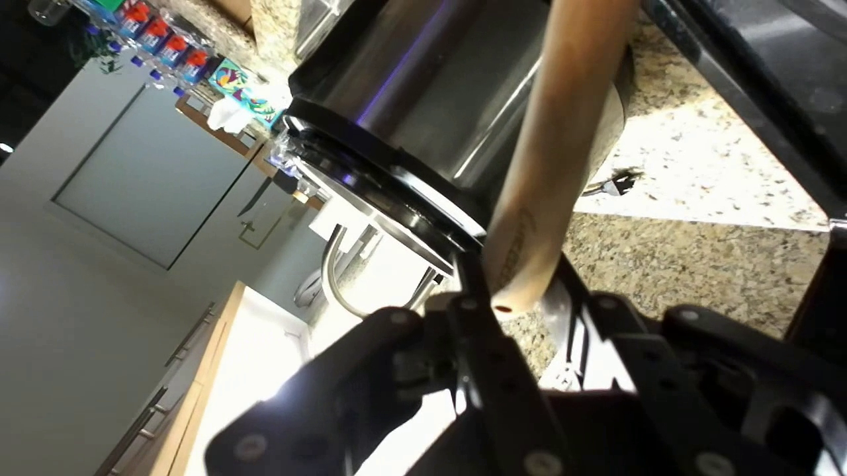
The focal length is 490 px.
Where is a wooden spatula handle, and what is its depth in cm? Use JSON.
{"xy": [589, 24], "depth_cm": 13.0}
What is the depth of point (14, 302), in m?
4.118
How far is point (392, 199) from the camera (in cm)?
31.9
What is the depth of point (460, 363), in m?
0.103
